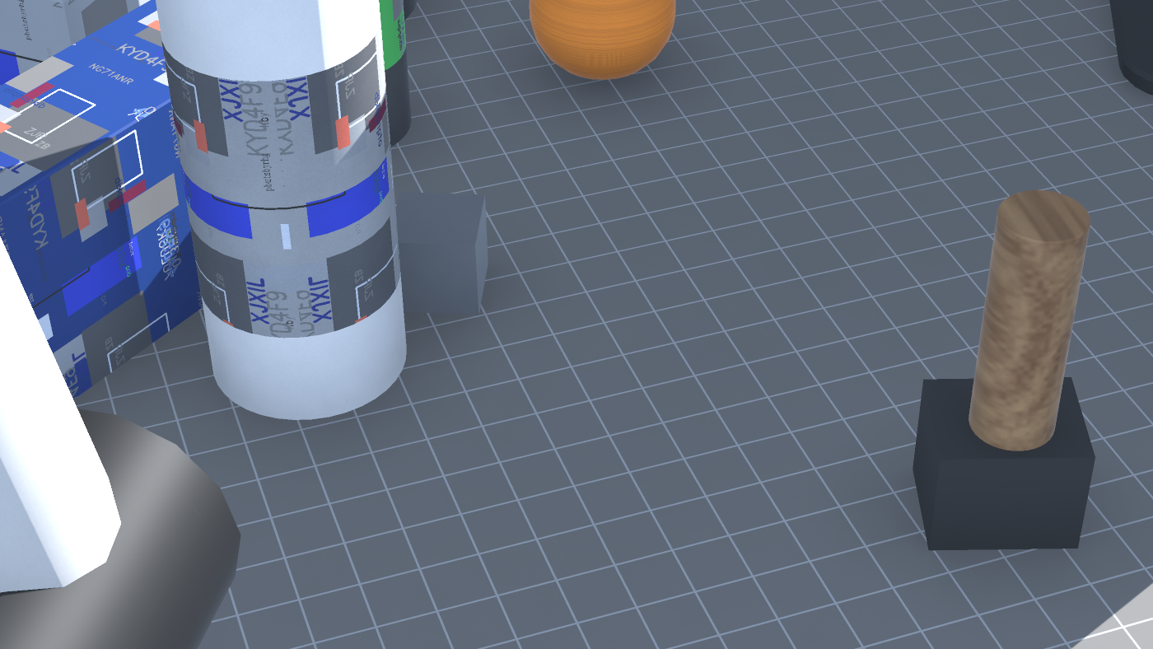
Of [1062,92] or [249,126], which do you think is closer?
[249,126]

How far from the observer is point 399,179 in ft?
3.02

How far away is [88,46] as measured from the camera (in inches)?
32.19

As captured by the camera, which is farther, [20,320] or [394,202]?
[394,202]

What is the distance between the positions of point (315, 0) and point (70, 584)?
0.895 feet

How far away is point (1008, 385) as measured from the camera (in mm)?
695

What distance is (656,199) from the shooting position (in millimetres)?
905

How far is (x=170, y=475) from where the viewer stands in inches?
20.00

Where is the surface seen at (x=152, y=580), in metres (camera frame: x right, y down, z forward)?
(-0.099, 0.060, 0.491)

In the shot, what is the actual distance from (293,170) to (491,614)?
0.17m

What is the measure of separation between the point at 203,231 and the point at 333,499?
107 mm

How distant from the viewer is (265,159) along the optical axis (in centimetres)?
72.1

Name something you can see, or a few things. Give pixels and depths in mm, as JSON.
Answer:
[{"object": "block", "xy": [997, 481], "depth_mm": 716}]

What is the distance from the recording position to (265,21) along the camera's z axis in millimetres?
687

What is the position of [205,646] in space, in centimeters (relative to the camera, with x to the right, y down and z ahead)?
(-12.5, 10.8, 70.4)

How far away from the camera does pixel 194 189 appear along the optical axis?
0.75m

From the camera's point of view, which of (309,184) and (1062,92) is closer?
(309,184)

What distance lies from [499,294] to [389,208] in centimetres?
9.7
